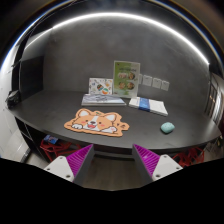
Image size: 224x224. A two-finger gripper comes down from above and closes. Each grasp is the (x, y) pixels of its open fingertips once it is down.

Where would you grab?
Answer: [[161, 124], [172, 133]]

